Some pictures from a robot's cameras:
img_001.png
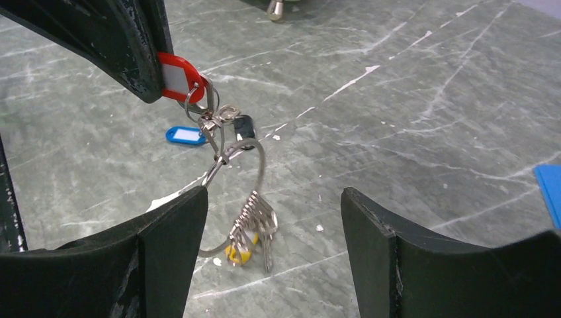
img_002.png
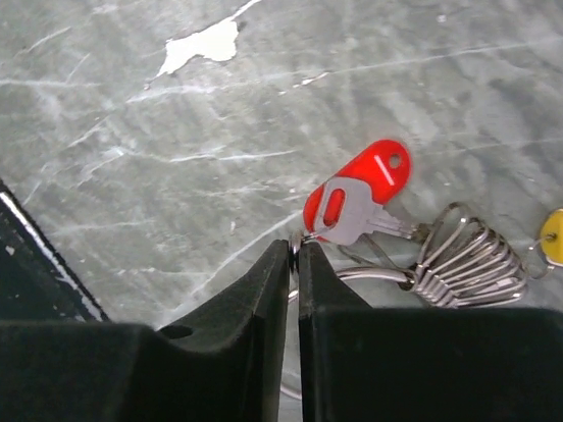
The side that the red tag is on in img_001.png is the left.
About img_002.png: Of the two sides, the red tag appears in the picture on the right.
